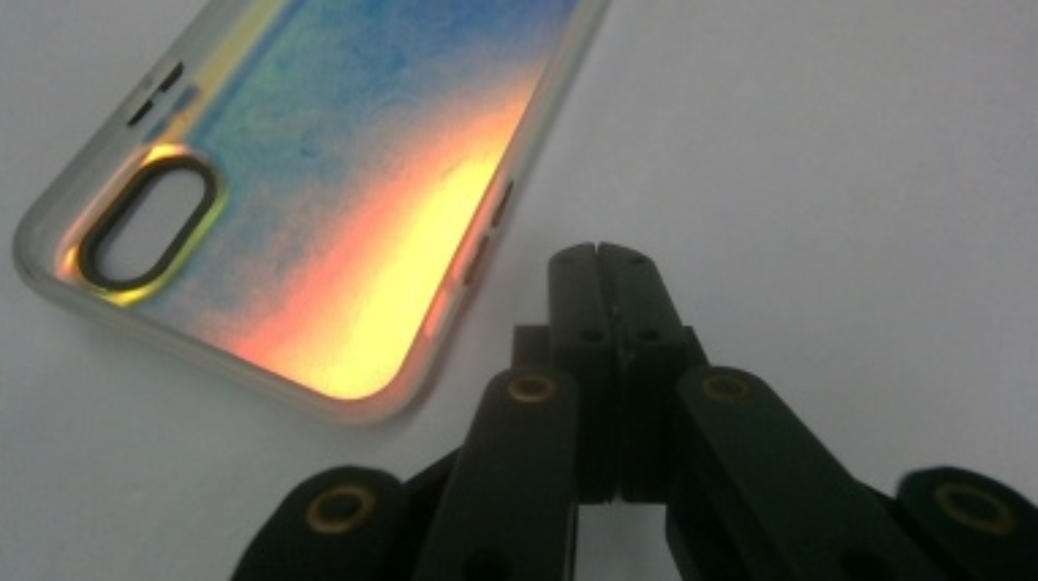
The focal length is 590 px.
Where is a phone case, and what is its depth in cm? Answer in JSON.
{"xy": [349, 96], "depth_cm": 13.2}
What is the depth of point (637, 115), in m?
0.140
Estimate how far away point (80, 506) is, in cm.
10.2
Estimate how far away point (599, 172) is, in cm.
13.4
